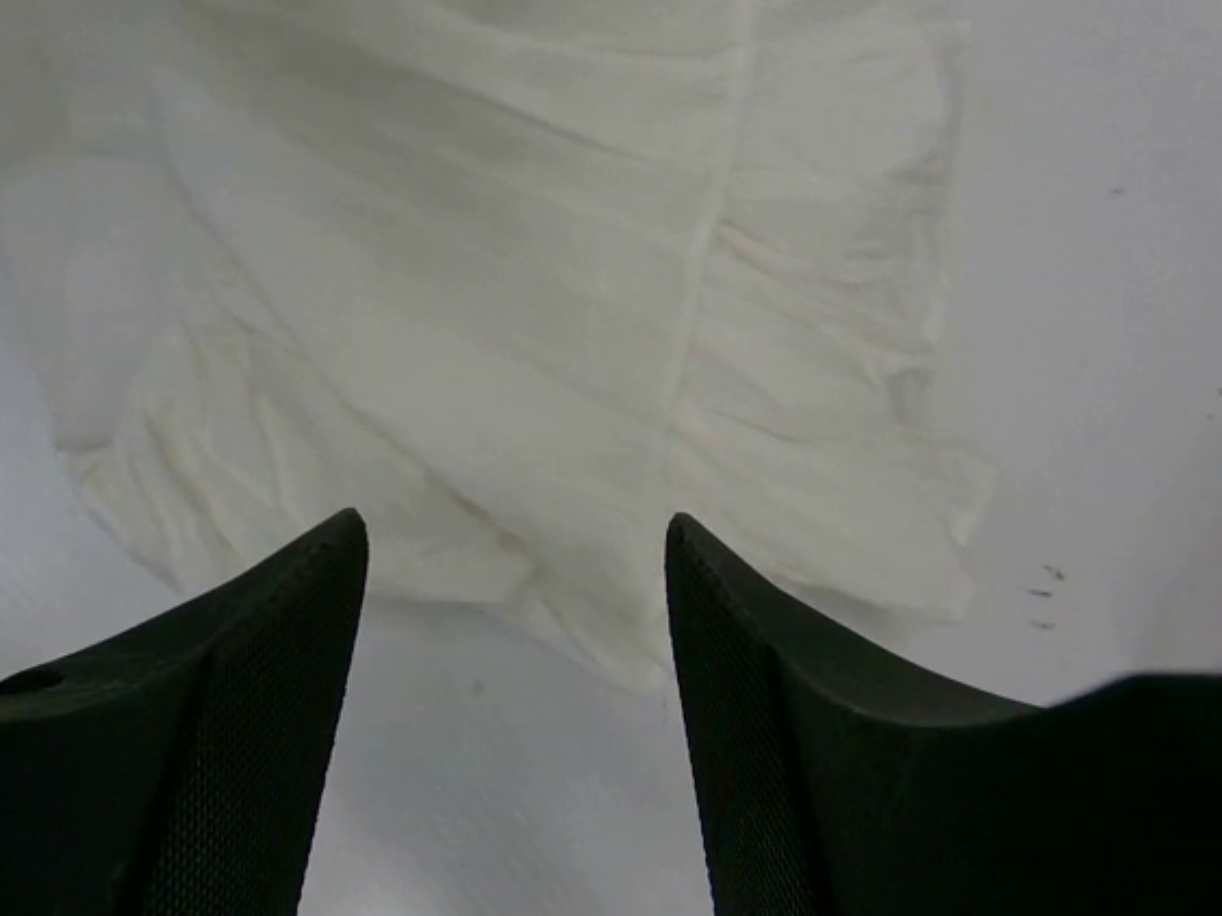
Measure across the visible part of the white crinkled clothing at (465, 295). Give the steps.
True size ~ 33.6 cm
Edge pixels: (22, 295), (940, 295)
Size in the image = 940 - 22 = 918 px
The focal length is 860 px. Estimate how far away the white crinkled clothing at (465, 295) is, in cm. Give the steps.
Distance = focal length * true size / size in the image = 860 * 33.6 / 918 = 31.5 cm
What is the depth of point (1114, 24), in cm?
35.8
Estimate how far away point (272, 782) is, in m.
0.099
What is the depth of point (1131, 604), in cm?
36.4
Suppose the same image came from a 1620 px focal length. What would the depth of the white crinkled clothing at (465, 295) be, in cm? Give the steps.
Distance = focal length * true size / size in the image = 1620 * 33.6 / 918 = 59.3 cm
